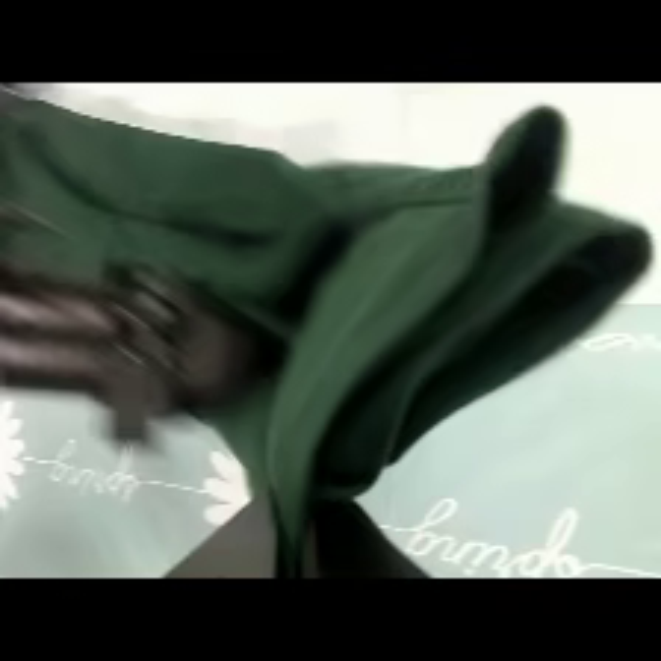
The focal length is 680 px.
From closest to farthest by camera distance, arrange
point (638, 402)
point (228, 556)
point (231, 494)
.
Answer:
point (228, 556)
point (638, 402)
point (231, 494)

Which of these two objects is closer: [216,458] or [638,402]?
[638,402]

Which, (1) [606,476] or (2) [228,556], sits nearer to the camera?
(2) [228,556]

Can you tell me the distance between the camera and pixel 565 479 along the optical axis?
0.359 meters

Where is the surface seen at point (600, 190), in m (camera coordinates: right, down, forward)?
(0.160, -0.090, 0.345)

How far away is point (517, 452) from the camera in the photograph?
1.219 feet

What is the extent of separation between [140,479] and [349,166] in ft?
0.914

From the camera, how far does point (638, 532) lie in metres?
0.342

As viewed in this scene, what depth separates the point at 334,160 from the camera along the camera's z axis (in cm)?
42.1

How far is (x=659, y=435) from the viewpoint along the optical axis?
336mm

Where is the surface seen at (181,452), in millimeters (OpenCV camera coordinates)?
(-78, 63, 498)

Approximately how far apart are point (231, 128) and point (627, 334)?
0.924ft

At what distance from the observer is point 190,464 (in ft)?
1.619

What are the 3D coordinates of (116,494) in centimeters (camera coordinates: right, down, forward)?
(-13.4, 10.0, 53.2)

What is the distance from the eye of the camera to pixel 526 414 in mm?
369

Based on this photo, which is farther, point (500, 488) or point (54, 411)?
point (54, 411)

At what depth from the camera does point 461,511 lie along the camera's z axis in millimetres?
389

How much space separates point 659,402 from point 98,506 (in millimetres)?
404

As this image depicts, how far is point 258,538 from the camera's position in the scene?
0.150m

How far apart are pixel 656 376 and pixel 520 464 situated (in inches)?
3.20

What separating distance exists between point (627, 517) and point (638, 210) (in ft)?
0.507

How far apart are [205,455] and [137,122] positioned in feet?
0.829

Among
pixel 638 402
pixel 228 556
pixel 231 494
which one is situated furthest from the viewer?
pixel 231 494
